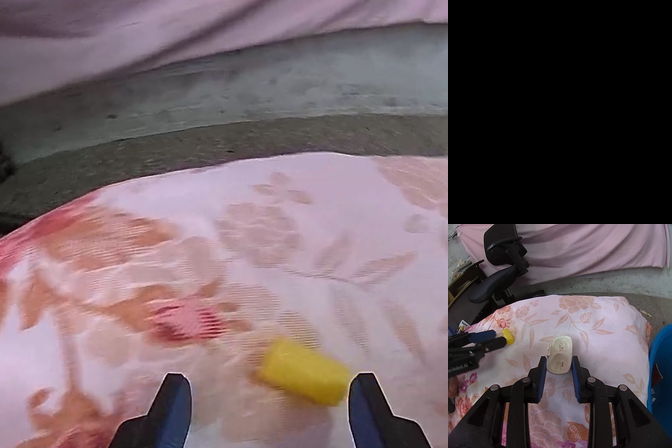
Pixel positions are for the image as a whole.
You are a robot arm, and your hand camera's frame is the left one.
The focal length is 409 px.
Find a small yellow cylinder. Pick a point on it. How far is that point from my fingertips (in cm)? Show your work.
Where the fingertips would meet: at (264, 387), depth ≈ 13.1 cm
Small yellow cylinder: at (304, 371), depth ≈ 13.0 cm
Forward = object depth - fingertip depth = 13.0 - 13.1 = -0.1 cm
Right of the fingertips ≈ 1.3 cm
Down from the fingertips ≈ -0.5 cm
Distance = sqrt(forward^2 + right^2 + down^2) = sqrt((-0.1)^2 + 1.3^2 + (-0.5)^2) = 1.4 cm
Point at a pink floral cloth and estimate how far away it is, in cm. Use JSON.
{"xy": [52, 299], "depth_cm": 13.2}
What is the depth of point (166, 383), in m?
0.110
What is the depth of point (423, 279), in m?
0.168
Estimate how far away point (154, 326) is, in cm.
13.5
